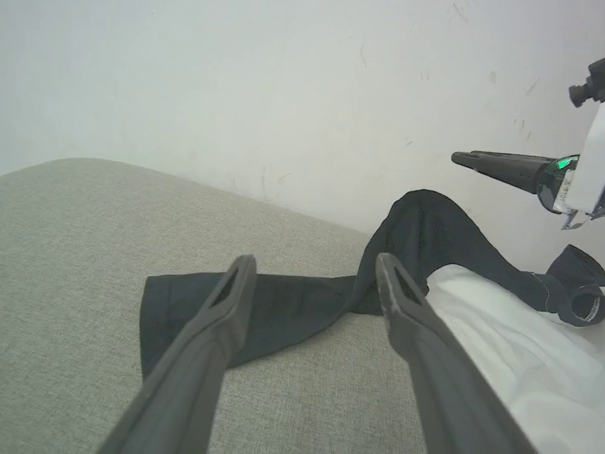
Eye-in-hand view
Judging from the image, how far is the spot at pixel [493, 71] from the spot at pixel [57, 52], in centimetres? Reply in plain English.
Approximately 73.7 centimetres.

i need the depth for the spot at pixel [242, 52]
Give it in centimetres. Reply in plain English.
I'd estimate 50.0 centimetres.

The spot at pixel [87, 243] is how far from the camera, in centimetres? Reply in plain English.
I'd say 29.6 centimetres.

